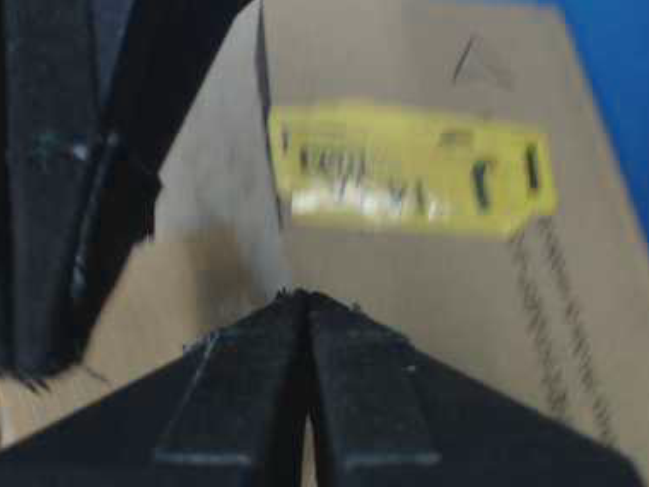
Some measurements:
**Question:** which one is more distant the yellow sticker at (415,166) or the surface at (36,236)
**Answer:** yellow sticker at (415,166)

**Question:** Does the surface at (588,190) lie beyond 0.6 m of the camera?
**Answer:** No

